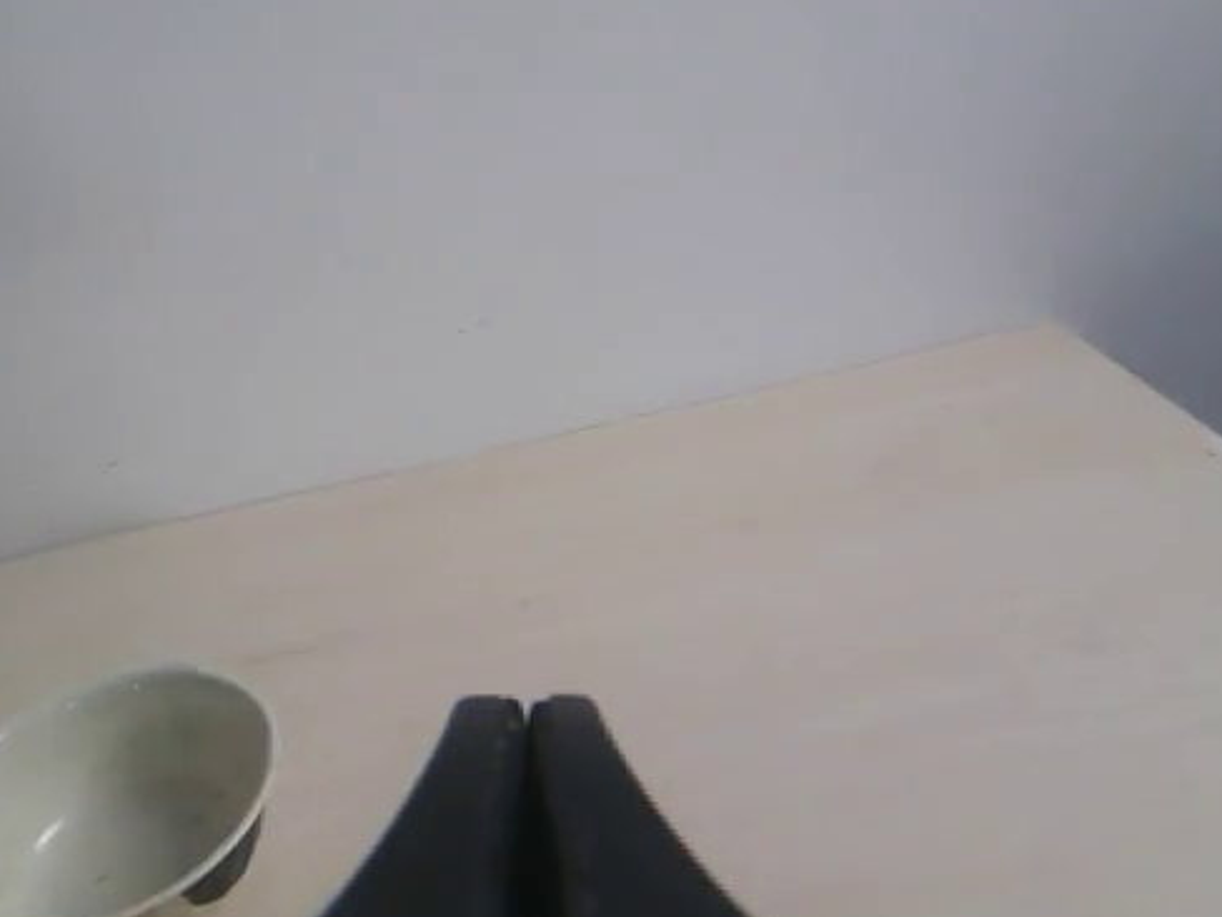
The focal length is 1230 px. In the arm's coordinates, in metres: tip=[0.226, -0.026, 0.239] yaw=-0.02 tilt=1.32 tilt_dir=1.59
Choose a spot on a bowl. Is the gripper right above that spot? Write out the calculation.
Bowl: at (96, 818)
Spot straight below the gripper: below the picture
Error right in the picture ≈ -0.200 m
Error up in the picture ≈ 0.234 m
Picture right, in the arm's axes = (cos(yaw), sin(yaw)) = (cos(-0.02), sin(-0.02)) = (1.000, -0.020)
Picture up, in the arm's axes = (-sin(yaw), cos(yaw)) = (0.020, 1.000)
Move = error right * picture right + error up * picture up = -0.200 * (1.000, -0.020) + 0.234 * (0.020, 1.000) = (-0.195, 0.238) m
Target = tip + move = (0.226, -0.026) + (-0.195, 0.238) = (0.031, 0.212) m
Distance to move = sqrt((-0.195)^2 + 0.238^2) = 0.308 m
Lined up (within 0.02 m)? 0.308 >= 0.02, so no
